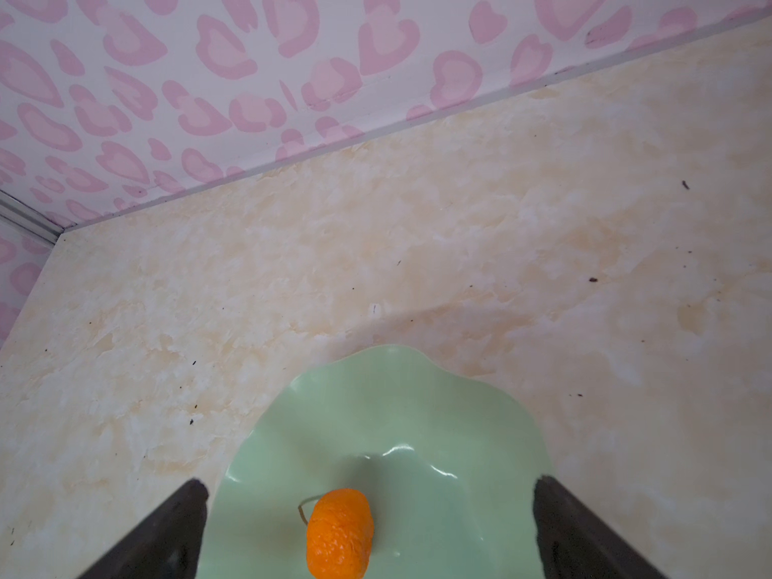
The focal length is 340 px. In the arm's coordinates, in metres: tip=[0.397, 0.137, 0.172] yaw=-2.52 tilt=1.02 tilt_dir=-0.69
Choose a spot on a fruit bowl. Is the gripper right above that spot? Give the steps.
Fruit bowl: at (377, 424)
Going straight down, the gripper lands at: (456, 499)
Gap right in the image: about -0.047 m
Gap up in the image: about 0.045 m
Image right, in the arm's axes = (cos(yaw), sin(yaw)) = (cos(-2.52), sin(-2.52)) = (-0.813, -0.582)
Image up, in the arm's axes = (-sin(yaw), cos(yaw)) = (0.582, -0.813)
Move = gap right * image right + gap up * image up = -0.047 * (-0.813, -0.582) + 0.045 * (0.582, -0.813) = (0.064, -0.009) m
Target = tip + move = (0.397, 0.137) + (0.064, -0.009) = (0.461, 0.128) m
Length of the move = sqrt(0.064^2 + (-0.009)^2) = 0.065 m
Lined up (within 0.02 m)? 0.065 >= 0.02, so no
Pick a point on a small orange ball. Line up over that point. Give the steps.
Small orange ball: at (340, 523)
Going straight down, the gripper lands at: (456, 499)
Gap right in the image: about -0.062 m
Gap up in the image: about -0.011 m
Image right, in the arm's axes = (cos(yaw), sin(yaw)) = (cos(-2.52), sin(-2.52)) = (-0.813, -0.582)
Image up, in the arm's axes = (-sin(yaw), cos(yaw)) = (0.582, -0.813)
Move = gap right * image right + gap up * image up = -0.062 * (-0.813, -0.582) + (-0.011) * (0.582, -0.813) = (0.044, 0.045) m
Target = tip + move = (0.397, 0.137) + (0.044, 0.045) = (0.441, 0.182) m
Length of the move = sqrt(0.044^2 + 0.045^2) = 0.063 m
Lined up to begin with (within 0.02 m)? 0.063 >= 0.02, so no
